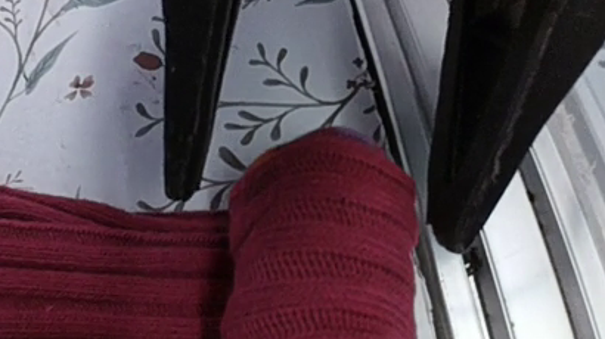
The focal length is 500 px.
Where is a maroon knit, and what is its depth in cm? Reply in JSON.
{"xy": [325, 226], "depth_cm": 9.5}
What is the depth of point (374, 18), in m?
0.189
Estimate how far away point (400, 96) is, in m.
0.170
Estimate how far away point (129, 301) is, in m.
0.112
